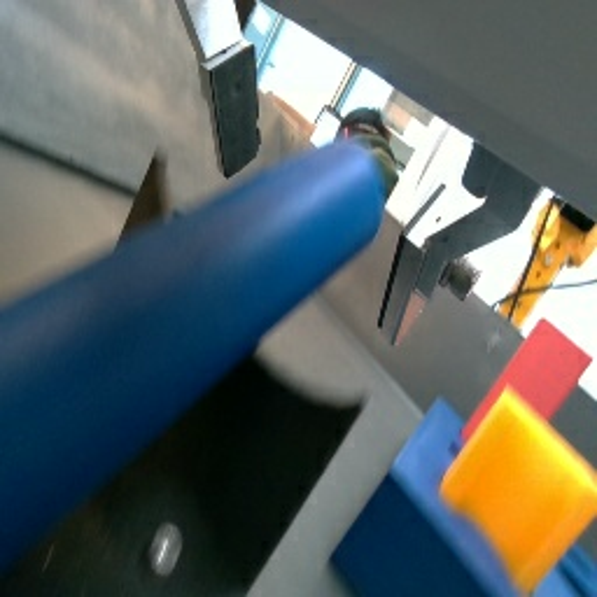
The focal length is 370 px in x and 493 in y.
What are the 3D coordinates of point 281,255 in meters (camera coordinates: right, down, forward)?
(-0.003, -0.010, 0.111)

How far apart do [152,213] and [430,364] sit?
17.38 inches

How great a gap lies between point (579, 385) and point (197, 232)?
524mm

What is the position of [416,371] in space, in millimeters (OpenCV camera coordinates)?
(174, 78, 509)

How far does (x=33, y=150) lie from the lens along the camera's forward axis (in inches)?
10.40

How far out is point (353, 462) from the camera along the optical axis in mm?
270

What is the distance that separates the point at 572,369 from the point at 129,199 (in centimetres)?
38.5

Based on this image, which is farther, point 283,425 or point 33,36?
point 33,36

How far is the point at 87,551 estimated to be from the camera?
4.05 inches

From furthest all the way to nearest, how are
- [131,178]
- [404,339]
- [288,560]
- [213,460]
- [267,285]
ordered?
[404,339] > [131,178] > [288,560] > [213,460] > [267,285]

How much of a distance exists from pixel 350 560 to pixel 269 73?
11.747ft

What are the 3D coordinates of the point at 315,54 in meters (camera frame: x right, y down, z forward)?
(0.213, -1.611, 3.189)

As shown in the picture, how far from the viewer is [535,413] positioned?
0.935ft

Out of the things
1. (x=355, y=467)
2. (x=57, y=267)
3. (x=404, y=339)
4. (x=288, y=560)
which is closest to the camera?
(x=288, y=560)

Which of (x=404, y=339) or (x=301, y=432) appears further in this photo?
(x=404, y=339)

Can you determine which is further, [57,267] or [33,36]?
[33,36]

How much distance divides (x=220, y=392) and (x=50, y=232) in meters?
0.152

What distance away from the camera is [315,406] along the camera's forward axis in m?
0.119

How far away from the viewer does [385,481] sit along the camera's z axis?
6.60 inches

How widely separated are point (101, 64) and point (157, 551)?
32.5 centimetres

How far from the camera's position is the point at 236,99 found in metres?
0.142

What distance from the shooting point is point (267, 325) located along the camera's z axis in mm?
111

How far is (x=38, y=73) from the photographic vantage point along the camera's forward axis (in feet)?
0.884
